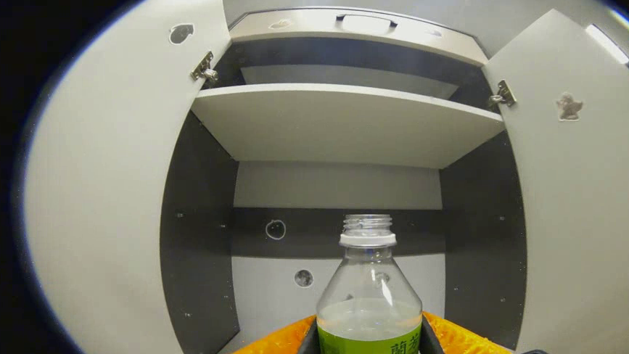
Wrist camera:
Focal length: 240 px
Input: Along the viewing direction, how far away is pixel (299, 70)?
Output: It's about 449 millimeters away.
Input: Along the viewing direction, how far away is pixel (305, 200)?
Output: It's about 518 millimeters away.
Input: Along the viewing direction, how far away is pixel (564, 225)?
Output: It's about 157 millimeters away.
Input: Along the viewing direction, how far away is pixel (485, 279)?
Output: It's about 311 millimeters away.
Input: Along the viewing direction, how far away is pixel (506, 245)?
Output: It's about 275 millimeters away.
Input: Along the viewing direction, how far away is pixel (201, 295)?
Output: It's about 309 millimeters away.
